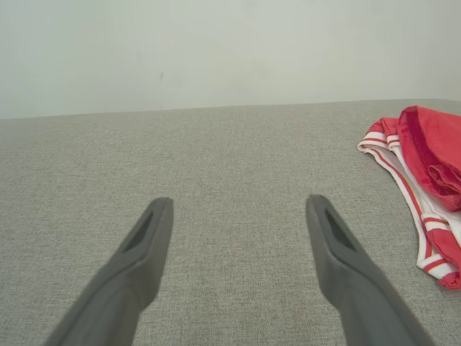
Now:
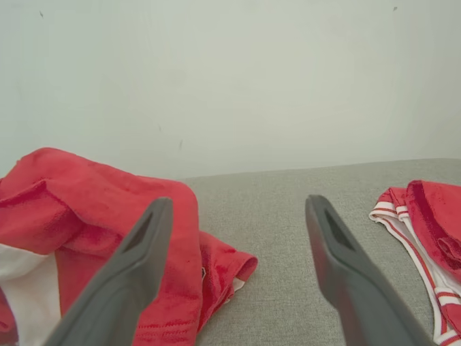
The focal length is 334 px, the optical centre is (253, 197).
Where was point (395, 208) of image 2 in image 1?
[385, 138]
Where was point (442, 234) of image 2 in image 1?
[434, 161]
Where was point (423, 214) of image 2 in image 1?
[415, 141]
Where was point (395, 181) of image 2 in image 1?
[387, 114]
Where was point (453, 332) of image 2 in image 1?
[438, 256]
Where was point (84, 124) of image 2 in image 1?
[54, 47]
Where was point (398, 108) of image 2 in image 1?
[395, 45]
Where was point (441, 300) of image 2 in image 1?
[427, 225]
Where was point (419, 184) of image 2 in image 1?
[414, 110]
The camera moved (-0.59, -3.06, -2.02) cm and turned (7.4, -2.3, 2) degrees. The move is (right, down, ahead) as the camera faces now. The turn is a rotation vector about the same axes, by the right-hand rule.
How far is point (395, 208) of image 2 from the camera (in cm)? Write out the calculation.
In image 1: (385, 138)
Lens distortion: small
Corrected for the turn = (385, 138) rotated by (-7.4, 2.3, -2) degrees = (397, 176)
Disparity in y = 176 − 208 = -32 px
Pixels from centre = 176 − 197 = -21 px
Depth = (focal length × move down − pixels from centre × move ahead) ÷ disparity = (334 × (-3.06) − (-21) × (-2.02)) ÷ (-32) = (-1022.04 − 42.42) ÷ (-32) = -1064.46 ÷ (-32) = 33.3 cm
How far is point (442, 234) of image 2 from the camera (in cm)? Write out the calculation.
In image 1: (434, 161)
Lens distortion: small
Corrected for the turn = (434, 161) rotated by (-7.4, 2.3, -2) degrees = (450, 197)
Disparity in y = 197 − 234 = -37 px
Pixels from centre = 197 − 197 = 0 px
Depth = (focal length × move down − pixels from centre × move ahead) ÷ disparity = (334 × (-3.06) − 0 × (-2.02)) ÷ (-37) = (-1022.04 − 0) ÷ (-37) = -1022.04 ÷ (-37) = 27.6 cm
